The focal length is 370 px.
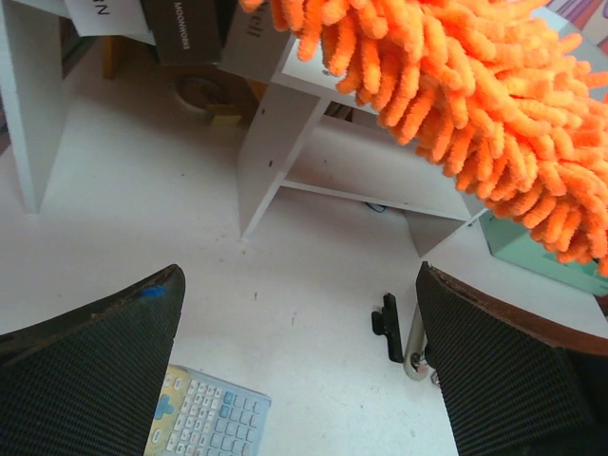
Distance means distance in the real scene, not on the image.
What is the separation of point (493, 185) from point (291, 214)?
40.5 cm

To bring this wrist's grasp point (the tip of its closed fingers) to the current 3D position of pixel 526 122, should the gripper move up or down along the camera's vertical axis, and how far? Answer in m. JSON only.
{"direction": "up", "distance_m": 0.065}

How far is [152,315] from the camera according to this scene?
11.8 centimetres

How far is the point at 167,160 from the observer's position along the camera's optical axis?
53.2cm

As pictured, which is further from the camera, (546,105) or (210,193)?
(210,193)

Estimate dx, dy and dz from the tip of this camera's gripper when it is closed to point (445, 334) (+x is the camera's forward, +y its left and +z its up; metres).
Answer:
(-0.032, -0.046, -0.016)

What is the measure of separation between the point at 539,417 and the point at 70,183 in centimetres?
50.8

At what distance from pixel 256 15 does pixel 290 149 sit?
6.10 inches

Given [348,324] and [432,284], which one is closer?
[432,284]

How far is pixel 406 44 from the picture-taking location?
0.470 feet

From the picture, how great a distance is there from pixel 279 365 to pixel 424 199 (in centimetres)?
30.0

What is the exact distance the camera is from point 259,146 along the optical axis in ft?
1.600

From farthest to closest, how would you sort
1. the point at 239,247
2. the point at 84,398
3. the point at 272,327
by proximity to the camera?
1. the point at 239,247
2. the point at 272,327
3. the point at 84,398

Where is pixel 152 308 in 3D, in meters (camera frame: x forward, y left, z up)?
(0.118, 0.048, -0.026)

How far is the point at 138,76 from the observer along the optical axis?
0.604 meters

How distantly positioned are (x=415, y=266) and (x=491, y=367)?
55.7 centimetres

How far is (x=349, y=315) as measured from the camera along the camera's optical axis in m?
0.511

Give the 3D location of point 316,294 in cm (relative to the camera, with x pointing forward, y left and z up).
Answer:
(51.0, -1.7, -9.0)

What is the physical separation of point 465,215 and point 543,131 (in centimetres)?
41.3

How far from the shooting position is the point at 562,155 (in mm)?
180

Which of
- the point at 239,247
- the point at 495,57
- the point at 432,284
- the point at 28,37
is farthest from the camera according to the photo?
the point at 239,247

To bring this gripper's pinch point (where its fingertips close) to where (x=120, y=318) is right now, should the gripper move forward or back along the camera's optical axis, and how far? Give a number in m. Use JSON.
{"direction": "back", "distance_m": 0.052}

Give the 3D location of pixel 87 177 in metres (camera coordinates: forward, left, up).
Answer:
(0.463, 0.270, 0.063)

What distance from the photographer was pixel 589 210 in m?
0.188

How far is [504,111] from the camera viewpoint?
16.2 cm

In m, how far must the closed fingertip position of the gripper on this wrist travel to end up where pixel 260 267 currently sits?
0.353

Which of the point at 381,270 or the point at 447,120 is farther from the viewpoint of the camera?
the point at 381,270
